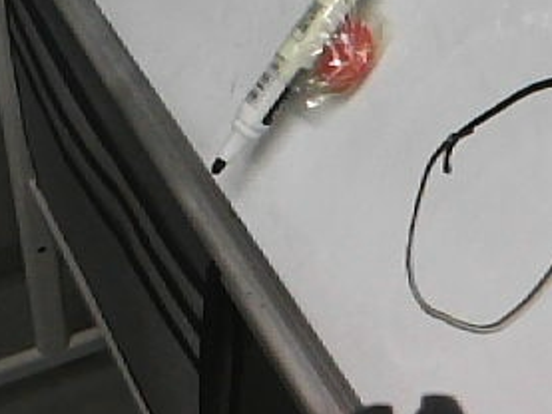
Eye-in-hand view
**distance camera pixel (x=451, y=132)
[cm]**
approx. 35.2 centimeters

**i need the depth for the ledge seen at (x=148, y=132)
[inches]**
approx. 18.4 inches

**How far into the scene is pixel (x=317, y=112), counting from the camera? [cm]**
approx. 40.1 centimeters

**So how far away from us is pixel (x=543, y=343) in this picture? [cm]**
approx. 31.0 centimeters

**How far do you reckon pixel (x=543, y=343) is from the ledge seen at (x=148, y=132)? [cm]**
approx. 22.9 centimeters

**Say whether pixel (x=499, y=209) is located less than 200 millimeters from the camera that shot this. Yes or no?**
no

